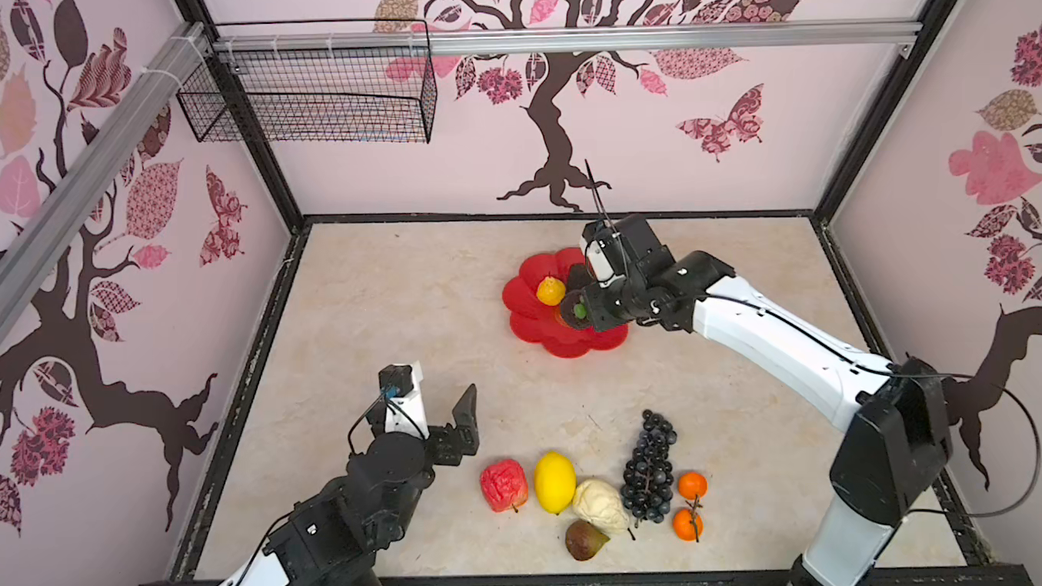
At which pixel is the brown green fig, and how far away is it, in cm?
(584, 540), 77.3 cm
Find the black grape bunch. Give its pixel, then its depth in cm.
(647, 479), 84.1 cm
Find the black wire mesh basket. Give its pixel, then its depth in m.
(302, 78), 0.952 m
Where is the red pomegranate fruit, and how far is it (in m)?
(505, 484), 0.807 m
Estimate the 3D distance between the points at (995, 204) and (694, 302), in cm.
57.9
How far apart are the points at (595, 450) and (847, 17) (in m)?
0.847
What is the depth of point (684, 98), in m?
1.076
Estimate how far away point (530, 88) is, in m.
1.054
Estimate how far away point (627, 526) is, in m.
0.820
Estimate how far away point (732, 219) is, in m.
1.238
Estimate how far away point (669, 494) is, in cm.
83.0
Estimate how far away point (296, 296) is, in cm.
110.1
